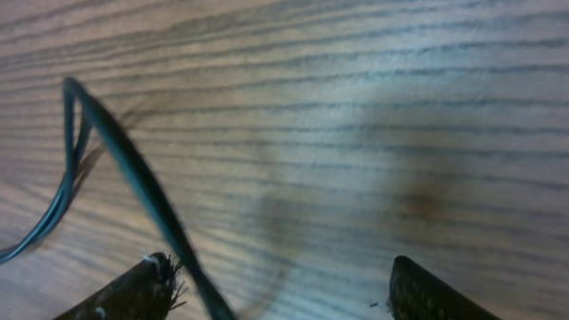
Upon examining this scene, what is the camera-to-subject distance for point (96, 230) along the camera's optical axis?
0.596 feet

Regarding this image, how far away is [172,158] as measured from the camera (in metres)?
0.16

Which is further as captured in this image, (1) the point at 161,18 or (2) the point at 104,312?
(1) the point at 161,18

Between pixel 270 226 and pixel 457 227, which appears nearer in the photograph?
pixel 457 227

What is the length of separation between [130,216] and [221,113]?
82 millimetres

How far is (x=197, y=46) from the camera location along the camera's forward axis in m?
0.15

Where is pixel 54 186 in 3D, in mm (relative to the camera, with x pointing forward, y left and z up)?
(191, 145, -17)

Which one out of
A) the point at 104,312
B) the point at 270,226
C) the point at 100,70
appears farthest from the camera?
the point at 100,70

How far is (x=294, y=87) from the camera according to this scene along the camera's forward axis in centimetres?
13.3

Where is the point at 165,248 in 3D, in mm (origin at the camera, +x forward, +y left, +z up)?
(166, 65, -48)

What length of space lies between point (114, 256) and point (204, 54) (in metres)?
0.13

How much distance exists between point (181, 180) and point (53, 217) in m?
0.10

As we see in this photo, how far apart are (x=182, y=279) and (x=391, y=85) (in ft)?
0.46

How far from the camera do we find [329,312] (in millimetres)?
137

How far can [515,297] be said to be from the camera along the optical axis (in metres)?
0.11

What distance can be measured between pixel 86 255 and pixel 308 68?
173 millimetres

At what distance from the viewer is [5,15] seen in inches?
7.56

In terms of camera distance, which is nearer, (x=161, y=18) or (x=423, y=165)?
(x=423, y=165)

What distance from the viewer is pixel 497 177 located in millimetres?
111

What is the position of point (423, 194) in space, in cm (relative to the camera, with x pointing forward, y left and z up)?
(12.0, -5.5, -1.3)

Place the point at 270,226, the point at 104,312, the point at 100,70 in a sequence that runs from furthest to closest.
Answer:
the point at 100,70
the point at 270,226
the point at 104,312

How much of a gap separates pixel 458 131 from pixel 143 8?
0.524ft

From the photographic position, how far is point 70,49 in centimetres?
17.6
